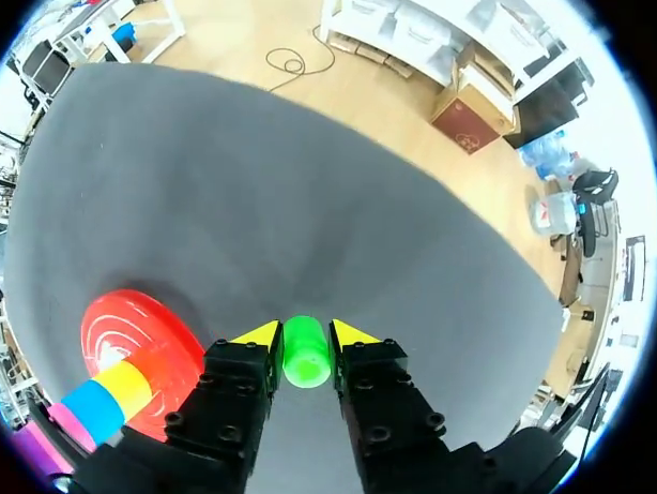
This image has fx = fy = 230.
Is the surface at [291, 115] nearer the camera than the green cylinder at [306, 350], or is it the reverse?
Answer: The green cylinder at [306, 350]
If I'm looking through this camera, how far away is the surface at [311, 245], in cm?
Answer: Approx. 16.9 centimeters
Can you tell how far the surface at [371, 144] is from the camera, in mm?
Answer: Approx. 176 millimeters
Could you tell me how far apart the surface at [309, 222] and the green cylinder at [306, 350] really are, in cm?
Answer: Approx. 9.7 centimeters
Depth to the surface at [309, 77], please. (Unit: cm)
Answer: Approx. 95.7 centimeters
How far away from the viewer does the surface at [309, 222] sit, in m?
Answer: Approx. 0.169 meters
